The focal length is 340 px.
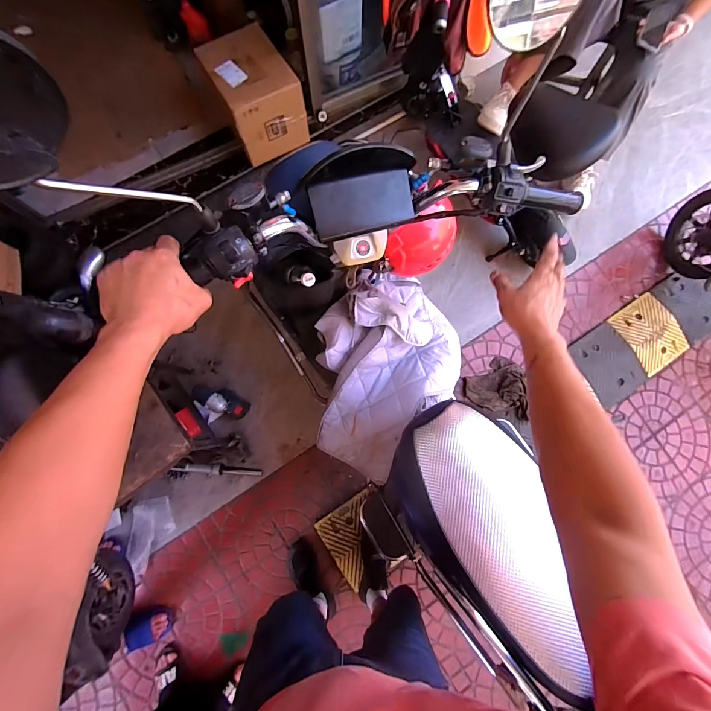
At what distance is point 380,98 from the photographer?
62.64 inches

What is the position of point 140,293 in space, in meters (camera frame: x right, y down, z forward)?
(-0.234, -0.068, 0.371)

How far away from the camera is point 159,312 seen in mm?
363

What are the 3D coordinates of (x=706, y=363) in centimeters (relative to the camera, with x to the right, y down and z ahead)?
(149.8, 3.5, 144.9)

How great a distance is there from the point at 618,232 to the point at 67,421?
196.2cm

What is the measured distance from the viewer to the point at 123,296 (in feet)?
1.220

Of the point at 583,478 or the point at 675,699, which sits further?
the point at 583,478

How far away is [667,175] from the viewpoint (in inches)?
61.58

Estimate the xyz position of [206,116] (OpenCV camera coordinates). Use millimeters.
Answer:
(-758, -1219, 1730)

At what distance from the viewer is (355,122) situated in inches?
63.73

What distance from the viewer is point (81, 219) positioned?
146.3 centimetres

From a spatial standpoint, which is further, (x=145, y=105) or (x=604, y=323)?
(x=145, y=105)

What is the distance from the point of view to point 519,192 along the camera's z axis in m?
0.503

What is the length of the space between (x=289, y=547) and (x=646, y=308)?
5.749ft

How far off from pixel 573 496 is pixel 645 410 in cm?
145.5

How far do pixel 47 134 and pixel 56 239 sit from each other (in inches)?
64.18

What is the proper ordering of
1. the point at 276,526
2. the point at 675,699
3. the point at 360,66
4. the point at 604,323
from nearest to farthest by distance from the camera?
the point at 675,699 → the point at 276,526 → the point at 604,323 → the point at 360,66

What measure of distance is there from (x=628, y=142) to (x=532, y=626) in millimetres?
2004

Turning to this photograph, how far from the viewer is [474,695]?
1.260 m

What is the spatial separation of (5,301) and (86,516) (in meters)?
1.013

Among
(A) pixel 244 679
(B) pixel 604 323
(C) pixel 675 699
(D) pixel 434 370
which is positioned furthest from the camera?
(B) pixel 604 323

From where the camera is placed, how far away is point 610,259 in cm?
150.2

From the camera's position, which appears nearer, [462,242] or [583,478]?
[583,478]
